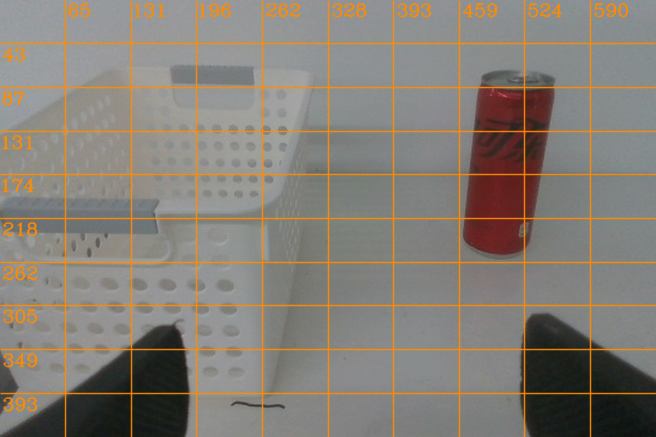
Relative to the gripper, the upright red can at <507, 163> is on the right.
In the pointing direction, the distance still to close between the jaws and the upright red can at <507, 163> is 29.9 cm.
